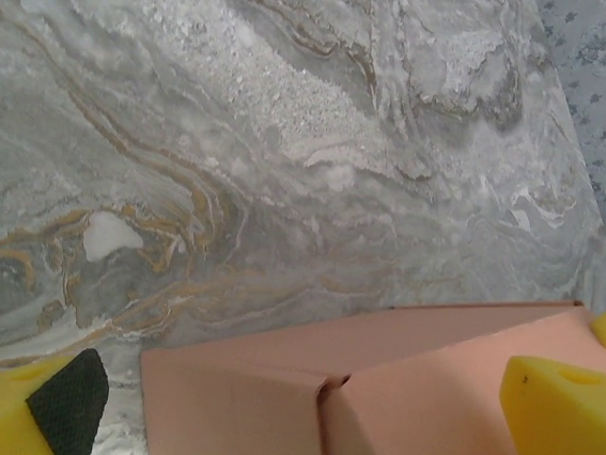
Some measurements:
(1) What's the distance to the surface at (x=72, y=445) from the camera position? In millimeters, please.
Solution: 82mm
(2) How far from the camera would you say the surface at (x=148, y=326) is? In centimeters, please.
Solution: 16.1cm
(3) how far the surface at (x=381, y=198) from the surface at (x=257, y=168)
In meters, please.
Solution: 0.093m
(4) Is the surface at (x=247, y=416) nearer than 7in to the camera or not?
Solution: Yes
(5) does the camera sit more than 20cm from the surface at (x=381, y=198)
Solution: Yes
